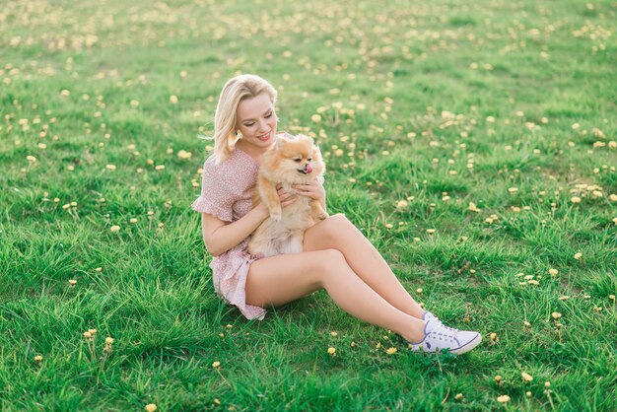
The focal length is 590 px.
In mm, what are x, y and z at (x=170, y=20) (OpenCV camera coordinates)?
(-2347, -3149, 10062)

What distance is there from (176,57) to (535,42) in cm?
509

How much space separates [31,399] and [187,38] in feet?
24.5

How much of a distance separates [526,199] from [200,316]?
2665 millimetres

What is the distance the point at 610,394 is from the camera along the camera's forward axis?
2576 mm

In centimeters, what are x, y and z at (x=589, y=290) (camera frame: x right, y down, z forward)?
(163, 49, 343)

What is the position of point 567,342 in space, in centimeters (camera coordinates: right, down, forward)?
(129, 68, 297)

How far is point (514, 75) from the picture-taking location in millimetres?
7383

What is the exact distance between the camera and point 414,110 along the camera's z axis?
248 inches

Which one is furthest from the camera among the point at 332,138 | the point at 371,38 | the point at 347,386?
the point at 371,38

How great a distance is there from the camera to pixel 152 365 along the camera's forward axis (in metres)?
2.80

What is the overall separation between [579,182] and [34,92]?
5.46 metres

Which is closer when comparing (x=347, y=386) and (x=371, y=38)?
(x=347, y=386)

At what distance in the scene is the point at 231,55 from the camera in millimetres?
8422

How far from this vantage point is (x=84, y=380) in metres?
2.72

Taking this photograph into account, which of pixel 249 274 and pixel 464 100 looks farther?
pixel 464 100

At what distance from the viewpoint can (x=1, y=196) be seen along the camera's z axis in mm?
4305

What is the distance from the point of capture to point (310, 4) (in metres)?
11.2

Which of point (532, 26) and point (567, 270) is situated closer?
point (567, 270)

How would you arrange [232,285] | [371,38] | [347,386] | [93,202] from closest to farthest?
[347,386] < [232,285] < [93,202] < [371,38]

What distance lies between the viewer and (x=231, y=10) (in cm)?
1094

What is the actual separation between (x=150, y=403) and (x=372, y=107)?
14.5 feet

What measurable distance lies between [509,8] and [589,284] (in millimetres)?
8157
